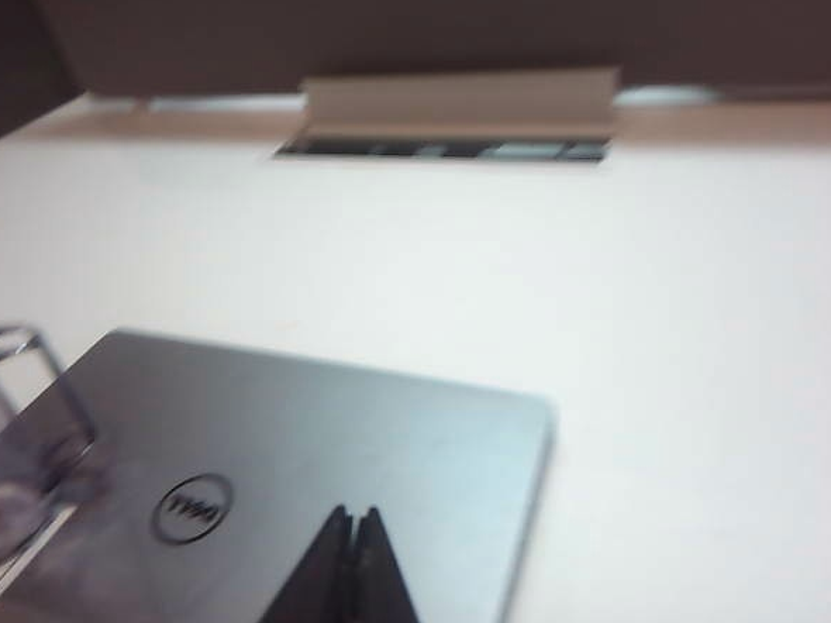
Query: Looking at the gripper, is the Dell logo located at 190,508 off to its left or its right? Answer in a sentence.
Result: Compared with the jaws, the Dell logo located at 190,508 is off to the left.
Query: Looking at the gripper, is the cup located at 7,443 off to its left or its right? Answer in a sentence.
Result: Compared with the jaws, the cup located at 7,443 is off to the left.
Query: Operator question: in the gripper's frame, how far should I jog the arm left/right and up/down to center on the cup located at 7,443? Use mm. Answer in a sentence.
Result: The alignment correction needed for the cup located at 7,443 in the end effector's frame is 212 millimeters left and 168 millimeters down.
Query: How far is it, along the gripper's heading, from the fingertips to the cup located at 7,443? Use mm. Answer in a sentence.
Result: The along-axis distance from the fingertips to the cup located at 7,443 works out to 179 millimeters.
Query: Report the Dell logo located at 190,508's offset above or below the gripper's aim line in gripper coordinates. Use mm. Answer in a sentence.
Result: The TCP, moving up or down in gripper coordinates to center on the Dell logo located at 190,508, needs to go 184 millimeters down.
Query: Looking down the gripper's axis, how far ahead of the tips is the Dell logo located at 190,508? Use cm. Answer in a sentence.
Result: The remaining forward travel before the fingers are even with the Dell logo located at 190,508 is 15.3 centimeters.
